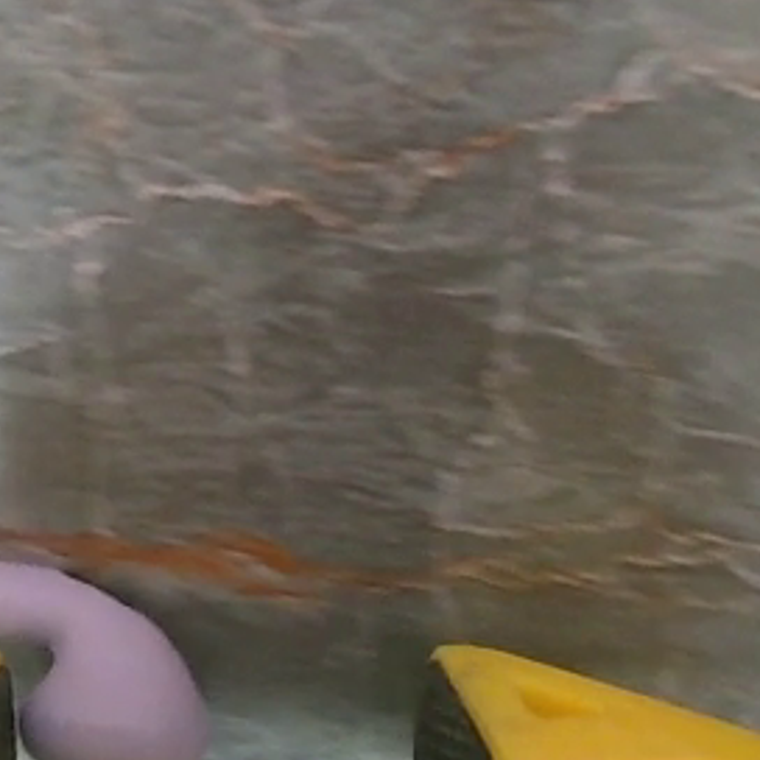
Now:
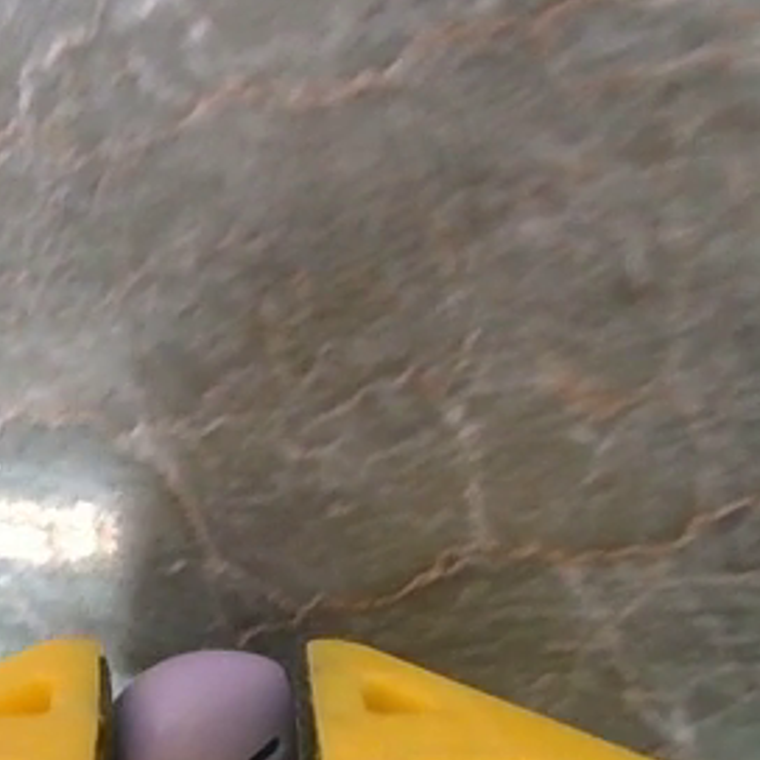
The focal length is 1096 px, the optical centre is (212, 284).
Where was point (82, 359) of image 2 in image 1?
out of view
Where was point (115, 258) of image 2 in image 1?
out of view
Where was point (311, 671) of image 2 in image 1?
on the gripper
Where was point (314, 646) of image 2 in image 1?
on the gripper
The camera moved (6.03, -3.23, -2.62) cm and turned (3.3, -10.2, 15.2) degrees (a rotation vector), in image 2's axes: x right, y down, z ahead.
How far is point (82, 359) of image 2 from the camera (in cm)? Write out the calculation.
Same point in image 1: out of view, so can't triangulate
Depth ≈ 9.3 cm
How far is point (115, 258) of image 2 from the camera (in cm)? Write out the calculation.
Same point in image 1: out of view, so can't triangulate
Depth ≈ 9.0 cm
